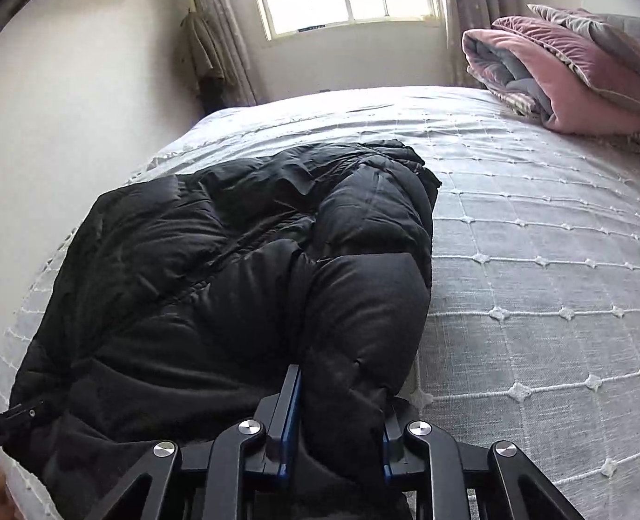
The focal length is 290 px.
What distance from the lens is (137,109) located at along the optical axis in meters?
1.514

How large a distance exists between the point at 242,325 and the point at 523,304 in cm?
22.0

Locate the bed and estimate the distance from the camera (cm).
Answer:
[544,299], 19.5 cm

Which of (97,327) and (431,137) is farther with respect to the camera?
(431,137)

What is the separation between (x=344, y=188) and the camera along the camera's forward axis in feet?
0.601

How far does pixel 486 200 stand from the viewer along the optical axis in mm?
324

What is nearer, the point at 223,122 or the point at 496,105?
the point at 496,105

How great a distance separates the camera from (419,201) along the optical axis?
183mm

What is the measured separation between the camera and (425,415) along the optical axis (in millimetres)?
153

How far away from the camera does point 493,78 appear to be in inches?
31.25

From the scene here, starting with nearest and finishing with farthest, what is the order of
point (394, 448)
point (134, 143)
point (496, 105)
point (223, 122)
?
point (394, 448)
point (496, 105)
point (223, 122)
point (134, 143)

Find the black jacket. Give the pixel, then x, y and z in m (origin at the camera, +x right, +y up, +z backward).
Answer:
[241, 271], at (-0.047, -0.006, -0.168)

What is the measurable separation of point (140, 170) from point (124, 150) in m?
0.946

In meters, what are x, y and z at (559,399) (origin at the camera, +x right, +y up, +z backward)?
(0.164, -0.089, -0.129)

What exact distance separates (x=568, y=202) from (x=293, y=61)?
2451mm

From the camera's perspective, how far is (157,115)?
1708mm

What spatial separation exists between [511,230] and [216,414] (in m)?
0.327

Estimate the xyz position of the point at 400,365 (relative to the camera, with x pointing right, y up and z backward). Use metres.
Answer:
(0.031, -0.040, -0.103)

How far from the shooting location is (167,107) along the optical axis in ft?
5.861
